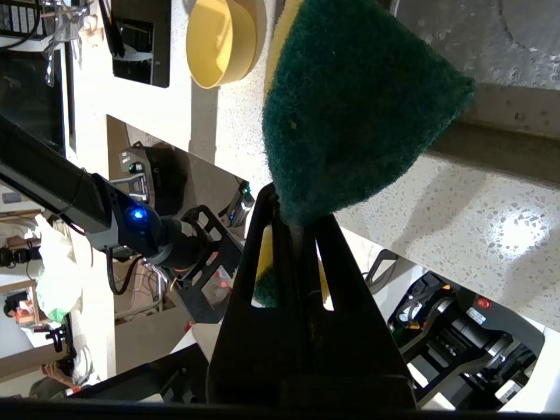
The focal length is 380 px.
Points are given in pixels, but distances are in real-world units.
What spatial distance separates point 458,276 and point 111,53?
34.52 inches

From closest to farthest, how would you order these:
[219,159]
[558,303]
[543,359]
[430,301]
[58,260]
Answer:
[558,303] < [219,159] < [543,359] < [430,301] < [58,260]

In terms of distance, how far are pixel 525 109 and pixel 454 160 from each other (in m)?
0.20

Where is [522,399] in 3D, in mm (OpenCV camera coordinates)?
(572, 449, 924)

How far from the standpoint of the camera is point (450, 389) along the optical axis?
1.11 meters

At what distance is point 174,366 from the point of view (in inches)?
12.57

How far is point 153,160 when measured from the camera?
224.1 centimetres

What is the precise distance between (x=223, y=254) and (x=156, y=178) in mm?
1725

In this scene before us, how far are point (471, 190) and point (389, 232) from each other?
0.287 feet

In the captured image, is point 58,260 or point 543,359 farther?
point 58,260

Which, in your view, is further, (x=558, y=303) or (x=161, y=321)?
(x=161, y=321)

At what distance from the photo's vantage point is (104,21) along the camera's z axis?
82.2 cm

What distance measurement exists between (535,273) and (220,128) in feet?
1.45

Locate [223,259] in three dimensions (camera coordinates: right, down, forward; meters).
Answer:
(-0.099, 0.086, 0.646)

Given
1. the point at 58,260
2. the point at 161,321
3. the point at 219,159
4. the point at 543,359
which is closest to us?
the point at 219,159

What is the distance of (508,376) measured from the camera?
98.5 centimetres

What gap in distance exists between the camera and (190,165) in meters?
2.28

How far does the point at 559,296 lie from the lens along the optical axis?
0.921ft

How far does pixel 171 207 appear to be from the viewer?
227.6cm

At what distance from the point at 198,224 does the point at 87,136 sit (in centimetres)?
73.5

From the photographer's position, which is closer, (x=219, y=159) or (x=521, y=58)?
(x=521, y=58)

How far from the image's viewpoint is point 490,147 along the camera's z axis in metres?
0.38

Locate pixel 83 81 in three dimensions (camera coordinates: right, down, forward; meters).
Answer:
(-0.590, -0.386, 1.091)
